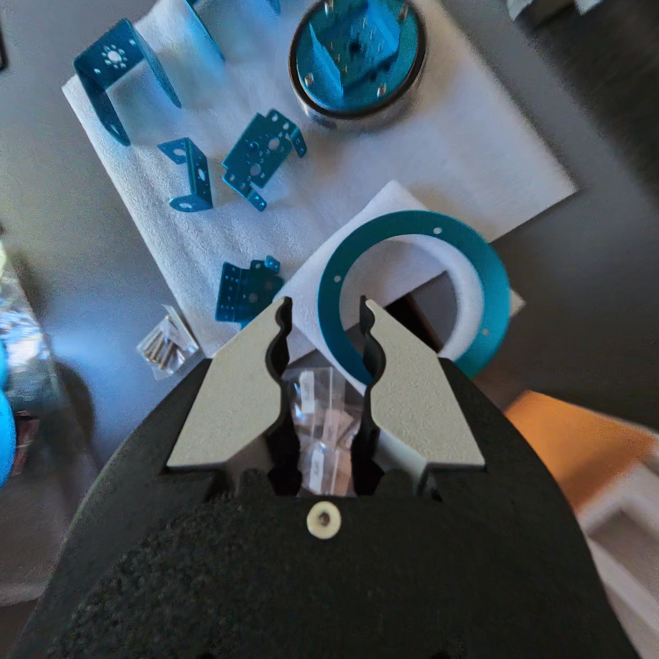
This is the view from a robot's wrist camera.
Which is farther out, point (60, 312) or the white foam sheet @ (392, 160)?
point (60, 312)
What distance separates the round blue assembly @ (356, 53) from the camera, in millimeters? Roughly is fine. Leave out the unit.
183
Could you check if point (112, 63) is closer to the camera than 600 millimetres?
Yes
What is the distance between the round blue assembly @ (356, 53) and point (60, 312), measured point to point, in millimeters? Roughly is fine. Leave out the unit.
316
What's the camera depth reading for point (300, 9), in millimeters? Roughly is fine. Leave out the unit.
210
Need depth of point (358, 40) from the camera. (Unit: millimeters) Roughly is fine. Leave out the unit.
182
